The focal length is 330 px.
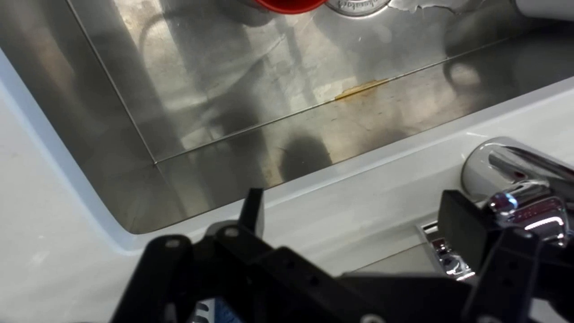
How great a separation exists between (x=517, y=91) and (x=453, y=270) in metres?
0.190

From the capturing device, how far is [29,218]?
0.197 m

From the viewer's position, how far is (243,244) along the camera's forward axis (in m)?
0.108

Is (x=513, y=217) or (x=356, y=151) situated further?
(x=356, y=151)

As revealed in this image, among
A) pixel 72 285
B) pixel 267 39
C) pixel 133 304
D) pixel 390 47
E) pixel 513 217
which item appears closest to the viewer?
pixel 133 304

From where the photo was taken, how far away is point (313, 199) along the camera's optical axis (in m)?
0.237

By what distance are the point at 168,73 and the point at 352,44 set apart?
0.206 m

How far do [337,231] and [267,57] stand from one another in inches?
8.24

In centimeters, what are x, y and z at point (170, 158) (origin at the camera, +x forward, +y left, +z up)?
(37.9, 13.6, 0.5)

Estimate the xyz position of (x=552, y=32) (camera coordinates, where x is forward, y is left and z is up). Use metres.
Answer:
(0.393, -0.314, 0.155)

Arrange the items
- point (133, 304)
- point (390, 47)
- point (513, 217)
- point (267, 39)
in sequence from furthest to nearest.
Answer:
point (390, 47), point (267, 39), point (513, 217), point (133, 304)

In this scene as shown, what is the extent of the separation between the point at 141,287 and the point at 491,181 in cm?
24.4

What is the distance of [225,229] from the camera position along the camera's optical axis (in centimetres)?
11.5

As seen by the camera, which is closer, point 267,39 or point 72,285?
point 72,285

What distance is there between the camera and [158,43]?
1.086 ft

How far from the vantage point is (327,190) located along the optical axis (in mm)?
238

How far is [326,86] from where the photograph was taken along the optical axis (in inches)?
15.27

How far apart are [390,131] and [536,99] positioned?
0.109 m

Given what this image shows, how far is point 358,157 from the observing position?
249mm

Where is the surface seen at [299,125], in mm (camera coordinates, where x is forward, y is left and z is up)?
(355, -12, 40)

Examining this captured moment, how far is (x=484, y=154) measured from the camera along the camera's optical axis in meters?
0.251

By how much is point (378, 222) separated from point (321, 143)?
85 mm

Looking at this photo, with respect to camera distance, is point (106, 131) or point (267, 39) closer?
point (106, 131)
